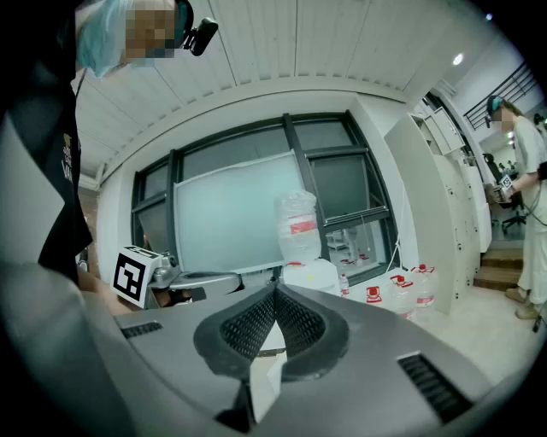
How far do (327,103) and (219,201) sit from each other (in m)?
2.04

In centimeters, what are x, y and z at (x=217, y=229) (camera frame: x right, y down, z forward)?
(-68.8, 12.7, 145.6)

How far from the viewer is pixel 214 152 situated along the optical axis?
1669 millimetres

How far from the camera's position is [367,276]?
1.25 metres

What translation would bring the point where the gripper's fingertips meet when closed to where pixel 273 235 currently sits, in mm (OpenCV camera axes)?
(-18, 142, 1312)

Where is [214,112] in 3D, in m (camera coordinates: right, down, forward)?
(-0.783, -1.383, 1.299)

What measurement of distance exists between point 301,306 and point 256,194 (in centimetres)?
145.7

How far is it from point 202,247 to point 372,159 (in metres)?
2.45

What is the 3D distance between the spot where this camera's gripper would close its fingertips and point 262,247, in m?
1.34

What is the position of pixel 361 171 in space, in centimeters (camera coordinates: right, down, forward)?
(117.8, -64.2, 152.4)

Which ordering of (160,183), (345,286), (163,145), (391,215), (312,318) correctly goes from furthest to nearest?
(160,183) → (163,145) → (391,215) → (345,286) → (312,318)

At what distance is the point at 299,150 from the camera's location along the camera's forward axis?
140.7 centimetres

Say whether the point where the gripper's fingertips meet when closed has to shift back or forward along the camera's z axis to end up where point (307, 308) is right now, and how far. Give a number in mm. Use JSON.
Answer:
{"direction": "back", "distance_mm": 36}

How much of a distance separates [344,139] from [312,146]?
1.878 feet

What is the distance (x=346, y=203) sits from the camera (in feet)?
4.94

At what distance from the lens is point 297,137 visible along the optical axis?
1420 millimetres

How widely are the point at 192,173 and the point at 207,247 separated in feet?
3.62

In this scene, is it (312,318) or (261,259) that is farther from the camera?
(261,259)

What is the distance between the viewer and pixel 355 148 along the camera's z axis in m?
1.40

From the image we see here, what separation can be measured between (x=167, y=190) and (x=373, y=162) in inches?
109.84

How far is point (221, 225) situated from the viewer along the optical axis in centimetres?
145.8

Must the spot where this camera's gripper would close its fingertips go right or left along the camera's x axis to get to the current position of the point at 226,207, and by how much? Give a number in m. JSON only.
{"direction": "left", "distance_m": 0.580}

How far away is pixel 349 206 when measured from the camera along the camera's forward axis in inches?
59.27

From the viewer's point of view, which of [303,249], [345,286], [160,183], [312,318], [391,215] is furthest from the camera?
[160,183]

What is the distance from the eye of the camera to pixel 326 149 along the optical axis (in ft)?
4.62

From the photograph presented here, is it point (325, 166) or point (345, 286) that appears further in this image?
point (325, 166)
